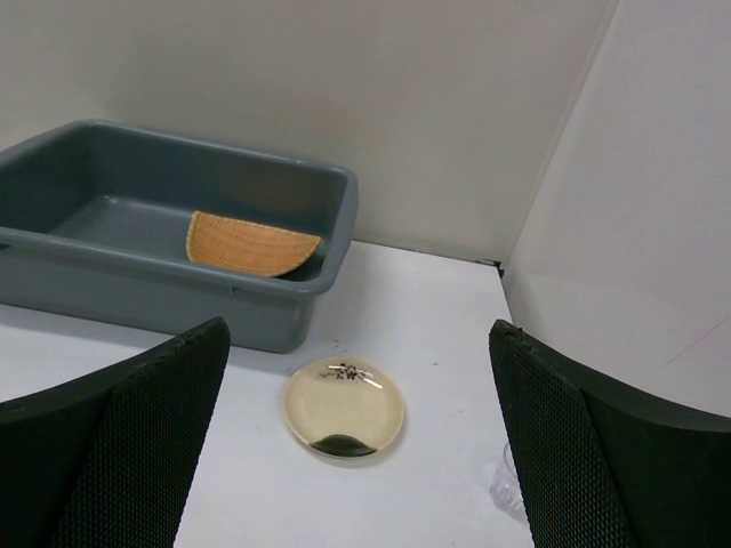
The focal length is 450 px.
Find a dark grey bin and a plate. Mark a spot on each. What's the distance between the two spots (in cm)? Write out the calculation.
Dark grey bin: at (99, 196), depth ≈ 82.4 cm
Plate: at (344, 405), depth ≈ 56.5 cm
Offset in the image plane ≈ 56.3 cm
Depth offset = 82.4 − 56.5 = 25.9 cm
Total distance = √(offset in the image plane² + depth offset²) = √(56.3² + 25.9²) = 62.0 cm
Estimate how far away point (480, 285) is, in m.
0.839
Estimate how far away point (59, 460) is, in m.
0.071
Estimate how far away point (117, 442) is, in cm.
8.6
